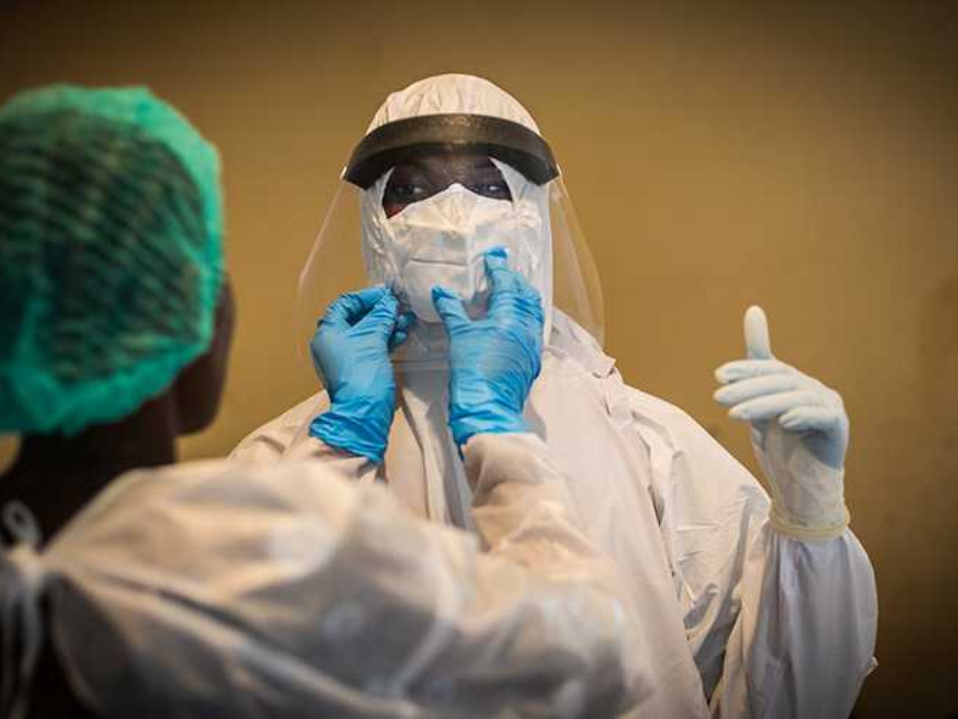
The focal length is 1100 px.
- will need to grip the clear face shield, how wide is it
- 23.8 cm.
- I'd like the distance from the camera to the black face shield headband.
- 101.9 cm.
